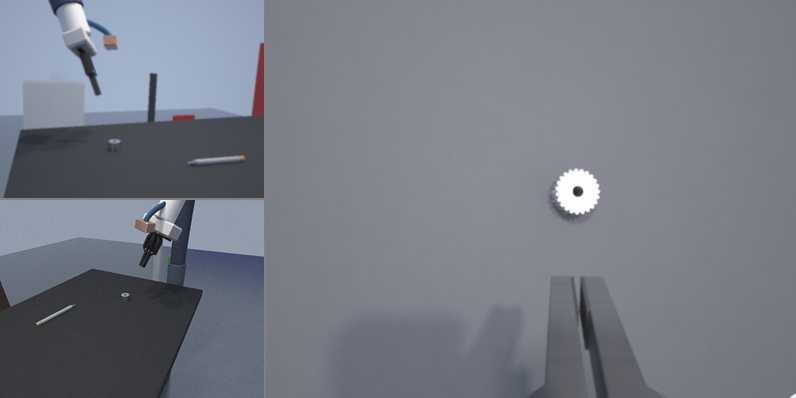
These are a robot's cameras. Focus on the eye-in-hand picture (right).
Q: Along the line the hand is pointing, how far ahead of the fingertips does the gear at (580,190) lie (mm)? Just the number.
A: 120
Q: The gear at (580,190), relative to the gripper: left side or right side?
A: right
